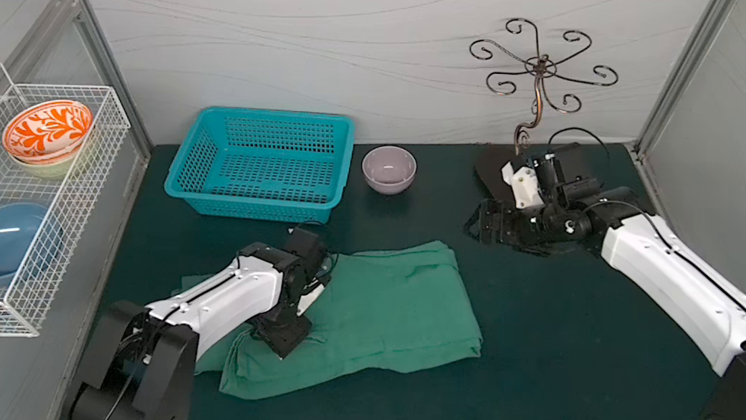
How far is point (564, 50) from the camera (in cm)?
95.0
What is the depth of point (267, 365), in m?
0.868
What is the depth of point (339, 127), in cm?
115.2
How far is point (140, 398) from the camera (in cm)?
45.4
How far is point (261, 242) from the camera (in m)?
0.706
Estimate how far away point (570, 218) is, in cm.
61.4
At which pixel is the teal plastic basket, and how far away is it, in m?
(301, 158), 1.201 m
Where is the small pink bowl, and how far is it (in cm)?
(388, 169), 114.5 cm
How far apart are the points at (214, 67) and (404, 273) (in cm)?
57.7
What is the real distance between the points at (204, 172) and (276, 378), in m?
0.497
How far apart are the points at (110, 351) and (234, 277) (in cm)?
15.3
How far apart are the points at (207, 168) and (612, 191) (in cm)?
84.8
